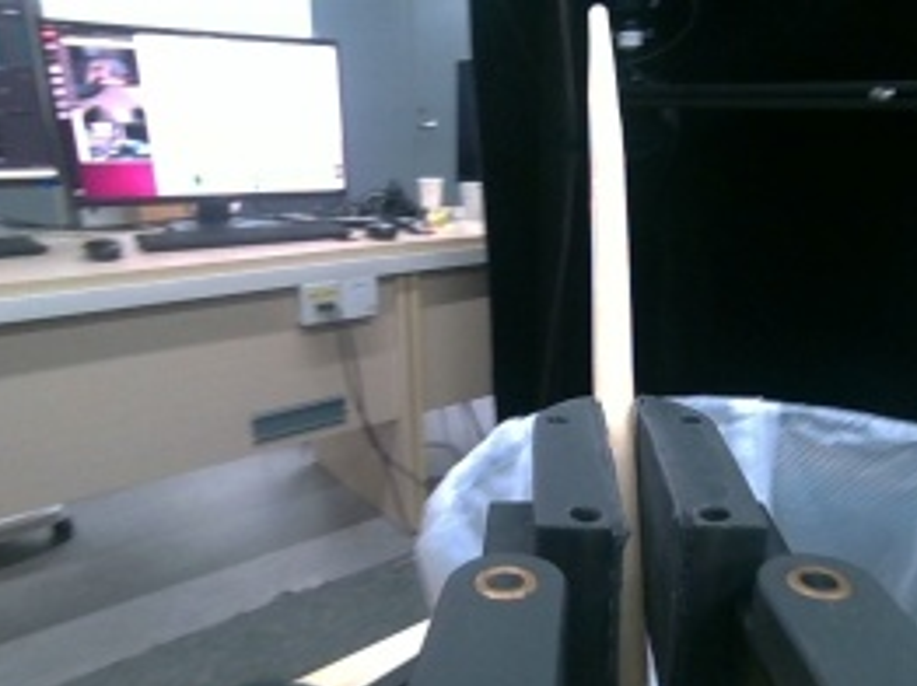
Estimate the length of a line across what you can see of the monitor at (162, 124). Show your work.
Actual size ≈ 59.9 cm
Edges: (55, 117), (341, 138)
Size in the image = √((341 - 55)² + (138 - 117)²) = 287 px
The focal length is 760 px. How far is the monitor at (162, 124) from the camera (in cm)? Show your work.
Distance from the camera = focal length × actual size / size in the image = 760 × 59.9 / 287 = 158.6 cm
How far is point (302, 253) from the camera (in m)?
1.579
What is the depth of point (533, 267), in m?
1.569
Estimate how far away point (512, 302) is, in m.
1.580
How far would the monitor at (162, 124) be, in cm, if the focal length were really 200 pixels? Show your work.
Distance from the camera = focal length × actual size / size in the image = 200 × 59.9 / 287 = 41.7 cm
